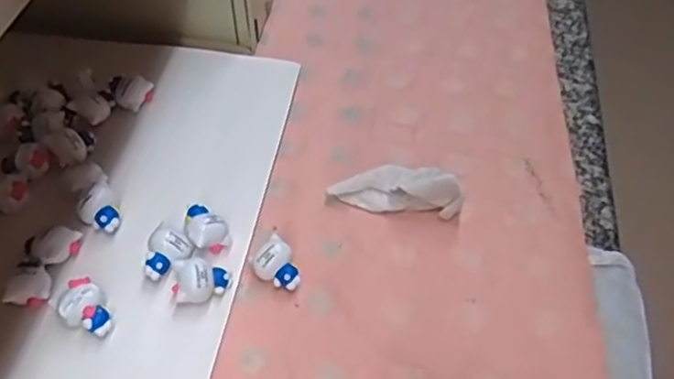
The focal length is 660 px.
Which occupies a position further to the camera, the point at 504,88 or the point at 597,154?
the point at 504,88

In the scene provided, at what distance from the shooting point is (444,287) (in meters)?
0.41

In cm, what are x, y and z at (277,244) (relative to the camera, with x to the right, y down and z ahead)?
(-3.7, 3.4, 40.8)

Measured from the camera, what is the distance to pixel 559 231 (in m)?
0.44

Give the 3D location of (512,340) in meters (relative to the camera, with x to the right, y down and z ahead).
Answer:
(0.103, 0.088, 0.388)

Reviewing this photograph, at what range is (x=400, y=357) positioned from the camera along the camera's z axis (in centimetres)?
38.1

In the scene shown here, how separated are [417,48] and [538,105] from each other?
0.12m

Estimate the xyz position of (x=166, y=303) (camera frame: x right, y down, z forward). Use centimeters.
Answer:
(-9.9, 6.6, 38.5)

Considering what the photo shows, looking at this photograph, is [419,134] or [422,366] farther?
[419,134]

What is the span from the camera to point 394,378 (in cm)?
37.2

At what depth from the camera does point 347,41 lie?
57.7 cm

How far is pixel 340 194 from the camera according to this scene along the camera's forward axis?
1.494ft

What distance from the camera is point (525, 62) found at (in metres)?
0.57

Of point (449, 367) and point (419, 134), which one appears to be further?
point (419, 134)

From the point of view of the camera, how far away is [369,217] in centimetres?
44.7

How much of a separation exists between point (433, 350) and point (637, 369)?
0.385 ft

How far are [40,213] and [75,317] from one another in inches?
3.54

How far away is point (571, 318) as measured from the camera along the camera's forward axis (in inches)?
15.73

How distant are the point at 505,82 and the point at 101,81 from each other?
320 millimetres

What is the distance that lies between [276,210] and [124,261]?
0.11 metres

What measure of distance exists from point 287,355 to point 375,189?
0.13 meters

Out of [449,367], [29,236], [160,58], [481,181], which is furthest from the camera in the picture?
[160,58]

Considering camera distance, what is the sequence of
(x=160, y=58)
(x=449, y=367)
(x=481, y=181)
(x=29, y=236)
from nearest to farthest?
(x=449, y=367)
(x=29, y=236)
(x=481, y=181)
(x=160, y=58)
